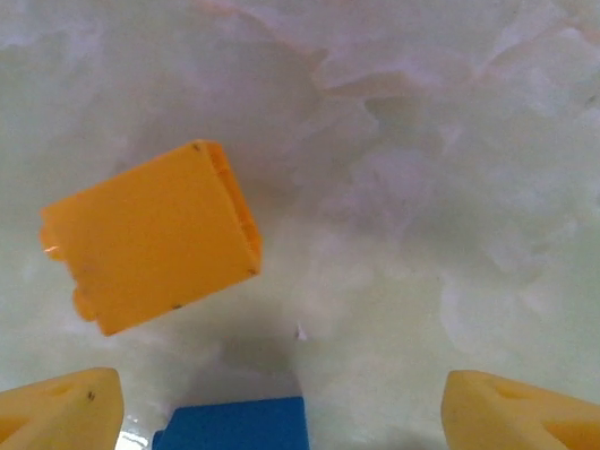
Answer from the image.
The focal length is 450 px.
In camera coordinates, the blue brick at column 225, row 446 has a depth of 108mm.
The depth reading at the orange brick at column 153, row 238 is 102mm.
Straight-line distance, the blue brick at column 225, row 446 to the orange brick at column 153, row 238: 54mm.
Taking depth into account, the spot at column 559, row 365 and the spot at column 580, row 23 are 97mm apart.
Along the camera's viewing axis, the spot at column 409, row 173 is 127mm out.
